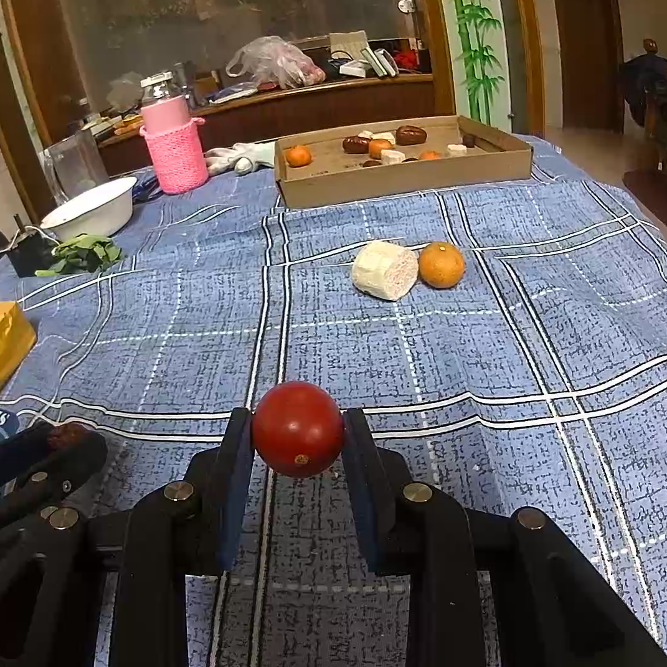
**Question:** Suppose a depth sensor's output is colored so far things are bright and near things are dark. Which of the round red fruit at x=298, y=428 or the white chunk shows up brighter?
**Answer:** The white chunk.

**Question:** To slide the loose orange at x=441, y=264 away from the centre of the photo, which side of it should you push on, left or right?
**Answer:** Left.

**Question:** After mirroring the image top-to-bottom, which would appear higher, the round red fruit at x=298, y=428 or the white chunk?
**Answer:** The round red fruit.

